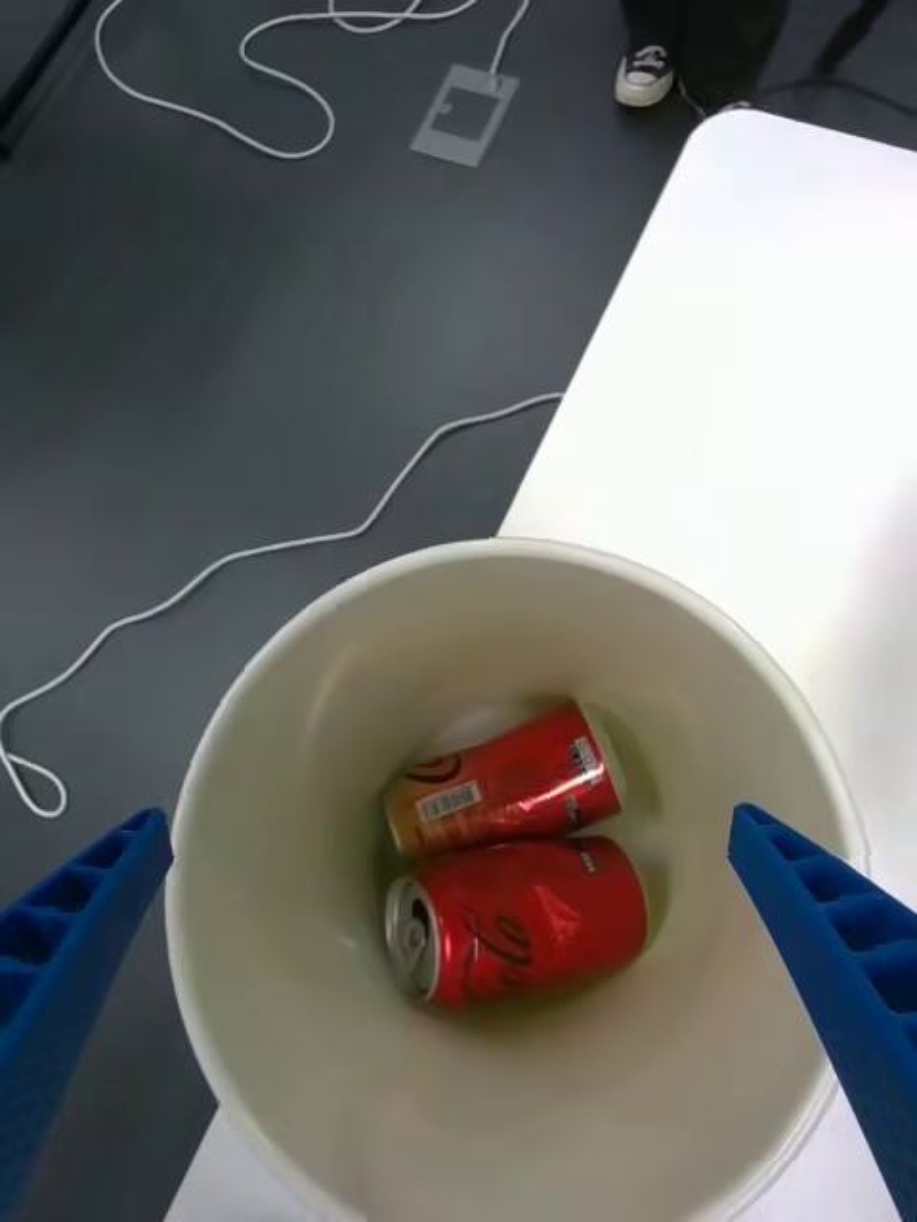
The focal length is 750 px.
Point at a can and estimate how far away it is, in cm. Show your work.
Location: (495, 923)
Opposite edges: (386, 945), (643, 894)
Apparent size = √((643 - 386)² + (945 - 894)²) = 262 px
Real size ≈ 11.9 cm
Distance from the camera = focal length · real size / apparent size = 750 · 11.9 / 262 = 34.1 cm
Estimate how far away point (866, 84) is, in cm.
158.3
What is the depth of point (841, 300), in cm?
53.1
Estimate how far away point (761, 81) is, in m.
1.61
